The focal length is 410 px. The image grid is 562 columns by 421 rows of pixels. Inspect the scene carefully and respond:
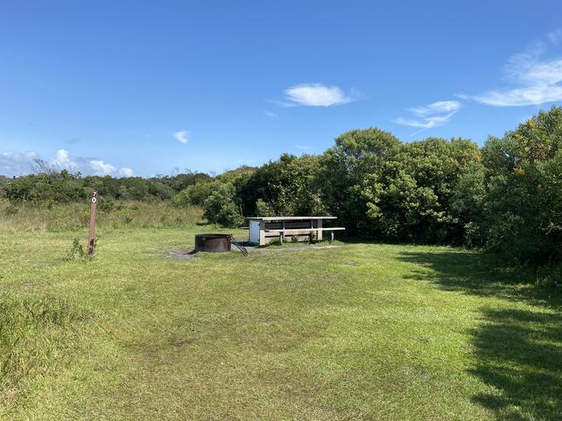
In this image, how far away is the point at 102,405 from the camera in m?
2.77

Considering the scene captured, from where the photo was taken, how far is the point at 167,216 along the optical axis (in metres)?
19.9

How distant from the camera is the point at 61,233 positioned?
47.0 ft

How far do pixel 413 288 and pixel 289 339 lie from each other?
3109 millimetres

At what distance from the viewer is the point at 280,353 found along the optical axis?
3697 millimetres

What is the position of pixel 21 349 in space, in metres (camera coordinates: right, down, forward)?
(-2.16, 1.16, 3.36)

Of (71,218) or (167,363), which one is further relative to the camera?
(71,218)

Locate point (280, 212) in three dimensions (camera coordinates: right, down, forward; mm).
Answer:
(-41, 79, 18626)

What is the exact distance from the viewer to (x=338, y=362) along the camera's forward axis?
352 centimetres

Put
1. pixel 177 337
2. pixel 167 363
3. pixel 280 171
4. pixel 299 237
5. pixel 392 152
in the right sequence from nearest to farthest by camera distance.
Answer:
pixel 167 363 → pixel 177 337 → pixel 299 237 → pixel 392 152 → pixel 280 171

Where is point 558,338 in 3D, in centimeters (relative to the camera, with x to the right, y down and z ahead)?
(283, 130, 416)

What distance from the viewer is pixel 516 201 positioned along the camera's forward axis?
7332 millimetres

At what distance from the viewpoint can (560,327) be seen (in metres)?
4.53

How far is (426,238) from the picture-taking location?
43.3ft

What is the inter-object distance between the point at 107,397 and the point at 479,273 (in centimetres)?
714

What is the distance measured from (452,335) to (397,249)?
7586mm

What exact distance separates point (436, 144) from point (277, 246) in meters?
6.86

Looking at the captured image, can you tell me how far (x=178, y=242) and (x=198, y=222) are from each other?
8.22m

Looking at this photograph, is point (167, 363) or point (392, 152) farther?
point (392, 152)

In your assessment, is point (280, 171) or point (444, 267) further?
point (280, 171)

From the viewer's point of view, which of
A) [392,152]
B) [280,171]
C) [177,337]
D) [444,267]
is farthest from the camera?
[280,171]

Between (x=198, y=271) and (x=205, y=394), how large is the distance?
4714 mm

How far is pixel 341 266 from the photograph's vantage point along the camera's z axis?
8296 millimetres
